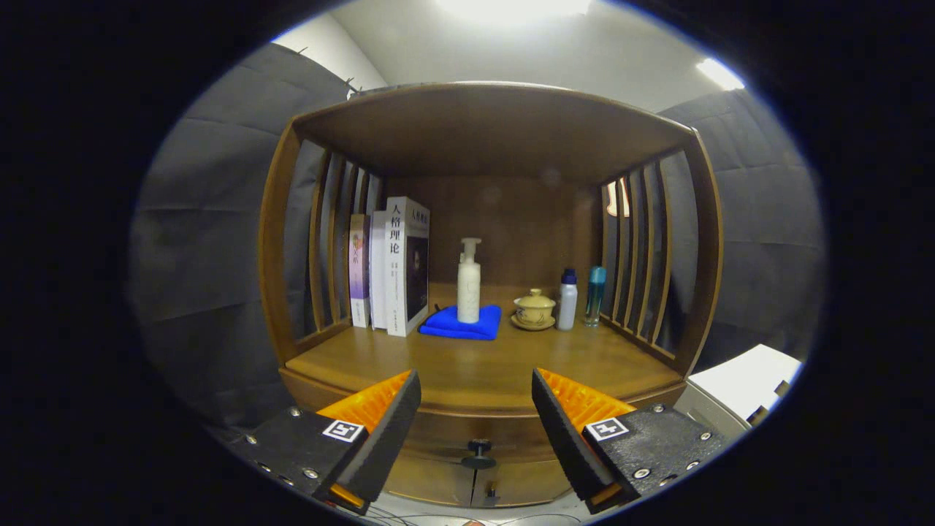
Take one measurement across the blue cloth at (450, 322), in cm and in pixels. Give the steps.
Actual span ≈ 13.3 cm
Endpoints: (424, 322), (499, 322)
Span in the image = 499 - 424 = 75 px
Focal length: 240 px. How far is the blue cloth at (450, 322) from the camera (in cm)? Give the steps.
Distance from the camera = focal length · actual span / span in the image = 240 · 13.3 / 75 = 42.6 cm
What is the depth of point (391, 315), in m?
0.380
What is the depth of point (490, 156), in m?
0.381
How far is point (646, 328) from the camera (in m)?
0.314
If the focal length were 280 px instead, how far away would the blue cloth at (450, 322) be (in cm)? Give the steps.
Distance from the camera = focal length · actual span / span in the image = 280 · 13.3 / 75 = 49.7 cm
